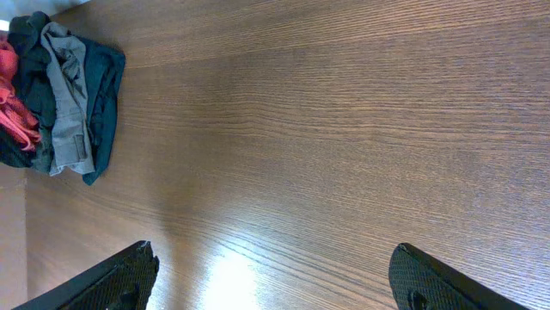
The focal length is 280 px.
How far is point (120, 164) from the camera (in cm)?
52.8
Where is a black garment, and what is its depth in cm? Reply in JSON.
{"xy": [104, 60], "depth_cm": 48.7}
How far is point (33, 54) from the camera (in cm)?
45.4
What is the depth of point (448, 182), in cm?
24.9
